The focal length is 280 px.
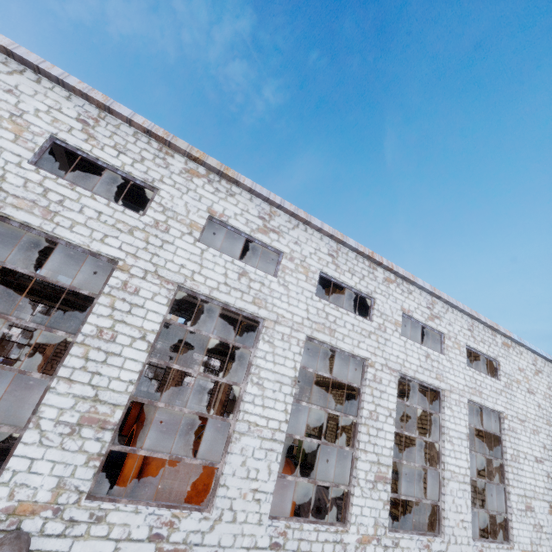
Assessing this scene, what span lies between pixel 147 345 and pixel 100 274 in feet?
64.5

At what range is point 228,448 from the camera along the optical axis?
752 centimetres

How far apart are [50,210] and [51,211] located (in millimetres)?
28

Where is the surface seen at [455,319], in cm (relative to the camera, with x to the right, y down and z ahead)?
(893, 216, 1370)

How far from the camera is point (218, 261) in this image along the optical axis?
8.64 metres

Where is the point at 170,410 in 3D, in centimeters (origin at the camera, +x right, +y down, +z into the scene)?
(-735, 939, 1920)

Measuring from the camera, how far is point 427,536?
31.9ft

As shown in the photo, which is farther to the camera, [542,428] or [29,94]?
[542,428]

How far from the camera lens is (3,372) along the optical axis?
15891 mm

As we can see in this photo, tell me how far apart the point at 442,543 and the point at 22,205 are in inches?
659

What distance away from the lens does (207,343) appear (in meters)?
24.7

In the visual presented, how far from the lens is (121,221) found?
7.61m

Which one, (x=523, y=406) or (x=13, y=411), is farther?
(x=523, y=406)

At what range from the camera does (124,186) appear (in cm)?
1202

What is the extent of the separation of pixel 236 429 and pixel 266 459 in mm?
1226

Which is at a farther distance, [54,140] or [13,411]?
[13,411]

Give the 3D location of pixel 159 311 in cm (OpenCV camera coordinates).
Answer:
(-316, 97, 746)

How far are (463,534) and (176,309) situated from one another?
902 inches

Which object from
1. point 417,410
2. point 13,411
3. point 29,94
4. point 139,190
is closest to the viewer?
point 29,94

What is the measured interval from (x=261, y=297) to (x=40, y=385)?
16.4m

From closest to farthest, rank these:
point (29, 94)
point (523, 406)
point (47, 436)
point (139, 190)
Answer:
point (47, 436), point (29, 94), point (139, 190), point (523, 406)

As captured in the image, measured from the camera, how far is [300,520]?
791cm

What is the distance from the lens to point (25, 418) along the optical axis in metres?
13.2
